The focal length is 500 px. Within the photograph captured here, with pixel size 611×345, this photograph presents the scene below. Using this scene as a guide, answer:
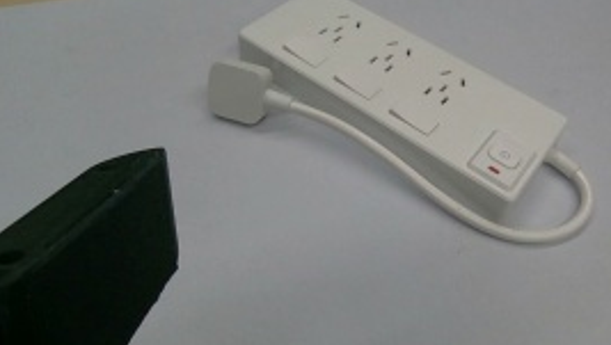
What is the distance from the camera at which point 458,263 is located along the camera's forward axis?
265mm

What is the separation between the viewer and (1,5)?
433mm

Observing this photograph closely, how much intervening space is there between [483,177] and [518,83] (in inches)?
4.83

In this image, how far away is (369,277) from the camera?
0.860 ft

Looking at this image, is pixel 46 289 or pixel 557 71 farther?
pixel 557 71

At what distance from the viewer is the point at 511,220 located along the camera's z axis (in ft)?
0.914

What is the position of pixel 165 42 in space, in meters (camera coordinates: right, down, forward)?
(-0.100, -0.095, 0.377)

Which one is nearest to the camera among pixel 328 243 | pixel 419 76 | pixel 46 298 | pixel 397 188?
pixel 46 298

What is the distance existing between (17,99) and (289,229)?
0.661 feet

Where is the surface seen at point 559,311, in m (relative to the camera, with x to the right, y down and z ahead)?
(0.133, 0.074, 0.247)

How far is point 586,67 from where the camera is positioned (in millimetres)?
364

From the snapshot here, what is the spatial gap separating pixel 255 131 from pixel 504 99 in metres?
0.162

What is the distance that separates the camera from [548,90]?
34.9cm

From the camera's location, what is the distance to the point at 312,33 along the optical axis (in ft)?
1.136

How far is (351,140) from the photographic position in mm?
320

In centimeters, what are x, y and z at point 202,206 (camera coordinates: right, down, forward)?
(-5.7, 1.9, 29.1)

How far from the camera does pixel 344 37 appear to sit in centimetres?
34.4

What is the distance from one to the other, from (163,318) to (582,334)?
0.689 feet

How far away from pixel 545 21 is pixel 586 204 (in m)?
0.194

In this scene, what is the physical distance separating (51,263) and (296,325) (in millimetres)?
193

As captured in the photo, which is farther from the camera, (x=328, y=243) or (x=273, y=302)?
(x=328, y=243)

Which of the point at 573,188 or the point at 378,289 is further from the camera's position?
the point at 573,188

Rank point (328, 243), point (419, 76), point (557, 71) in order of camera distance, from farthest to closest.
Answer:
point (557, 71) → point (419, 76) → point (328, 243)
